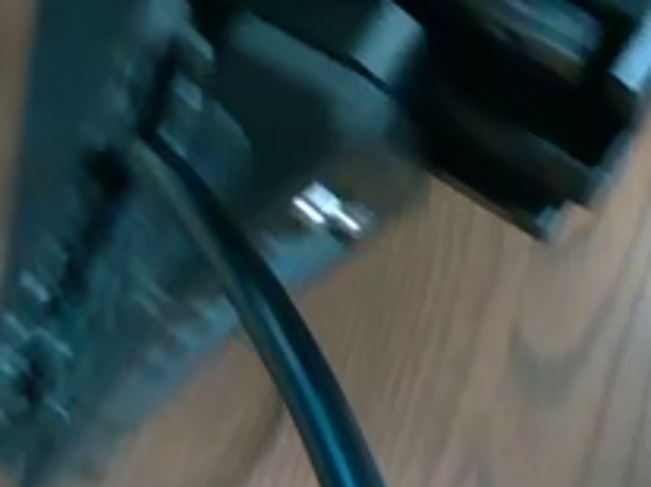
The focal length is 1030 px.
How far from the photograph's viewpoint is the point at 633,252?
54.5 centimetres

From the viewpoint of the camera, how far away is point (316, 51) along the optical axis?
0.127m

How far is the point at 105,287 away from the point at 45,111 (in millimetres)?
26

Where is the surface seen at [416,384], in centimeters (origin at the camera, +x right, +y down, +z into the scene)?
(4.3, 6.4, 46.7)

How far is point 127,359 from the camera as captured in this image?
0.512ft

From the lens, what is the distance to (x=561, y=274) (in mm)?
524

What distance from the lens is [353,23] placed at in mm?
128

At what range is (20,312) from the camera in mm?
154

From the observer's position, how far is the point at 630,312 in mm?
523

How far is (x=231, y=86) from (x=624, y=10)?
0.050m

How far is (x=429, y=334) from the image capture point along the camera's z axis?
0.483 meters

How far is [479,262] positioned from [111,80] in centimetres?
39.7

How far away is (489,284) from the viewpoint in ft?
1.664

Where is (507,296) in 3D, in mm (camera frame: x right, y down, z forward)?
(92, 27, 507)

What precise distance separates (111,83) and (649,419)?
41.7 cm

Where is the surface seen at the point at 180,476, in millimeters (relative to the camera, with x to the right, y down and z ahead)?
(-56, 92, 418)
